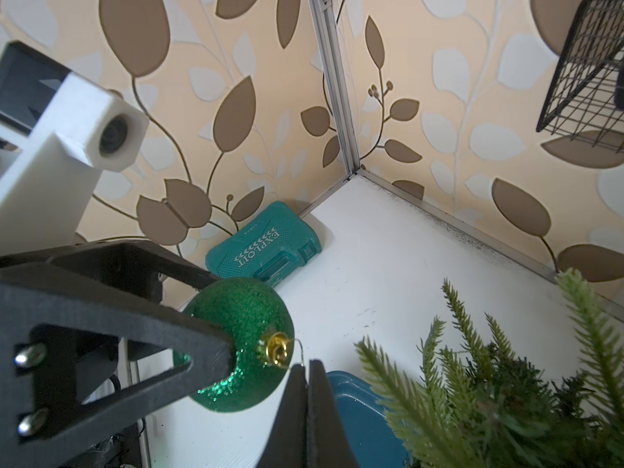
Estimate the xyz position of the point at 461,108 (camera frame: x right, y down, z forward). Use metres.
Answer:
(0.246, -0.194, 0.441)

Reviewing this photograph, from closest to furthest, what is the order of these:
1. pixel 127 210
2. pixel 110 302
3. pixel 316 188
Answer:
1. pixel 110 302
2. pixel 127 210
3. pixel 316 188

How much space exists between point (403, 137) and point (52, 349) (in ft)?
2.02

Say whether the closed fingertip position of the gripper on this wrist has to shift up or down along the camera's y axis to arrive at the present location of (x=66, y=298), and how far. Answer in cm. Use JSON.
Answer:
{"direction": "up", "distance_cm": 3.0}

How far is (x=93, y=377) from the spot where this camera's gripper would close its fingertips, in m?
0.10

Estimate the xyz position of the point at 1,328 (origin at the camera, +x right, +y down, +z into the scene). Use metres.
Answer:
(-0.095, 0.027, 0.077)

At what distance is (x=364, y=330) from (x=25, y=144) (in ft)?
1.61

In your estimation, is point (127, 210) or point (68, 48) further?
point (127, 210)

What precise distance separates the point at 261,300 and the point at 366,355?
0.05 m

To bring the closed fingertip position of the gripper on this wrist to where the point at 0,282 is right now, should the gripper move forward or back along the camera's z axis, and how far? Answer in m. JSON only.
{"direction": "back", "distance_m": 0.021}

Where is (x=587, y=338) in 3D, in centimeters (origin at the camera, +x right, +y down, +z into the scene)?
(13.8, 4.9, 13.8)

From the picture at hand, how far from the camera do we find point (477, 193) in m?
0.50

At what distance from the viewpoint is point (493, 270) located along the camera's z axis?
1.639 feet

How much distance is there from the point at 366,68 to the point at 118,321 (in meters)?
0.62

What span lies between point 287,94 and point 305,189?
24.7 cm

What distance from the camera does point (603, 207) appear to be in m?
0.36

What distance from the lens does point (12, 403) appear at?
0.08m

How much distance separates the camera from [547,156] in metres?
0.37

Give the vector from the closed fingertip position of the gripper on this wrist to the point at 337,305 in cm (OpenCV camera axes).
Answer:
(5.5, 8.7, 44.3)

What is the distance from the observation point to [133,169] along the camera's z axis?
1.581ft

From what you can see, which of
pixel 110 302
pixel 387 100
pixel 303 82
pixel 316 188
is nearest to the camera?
pixel 110 302

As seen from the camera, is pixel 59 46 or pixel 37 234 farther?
pixel 59 46

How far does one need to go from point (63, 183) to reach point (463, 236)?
61.5 cm

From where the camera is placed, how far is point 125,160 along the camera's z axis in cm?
12.7

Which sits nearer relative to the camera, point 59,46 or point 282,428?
point 282,428

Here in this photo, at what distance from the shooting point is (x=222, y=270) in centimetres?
61.2

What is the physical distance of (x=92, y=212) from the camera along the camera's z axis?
479 millimetres
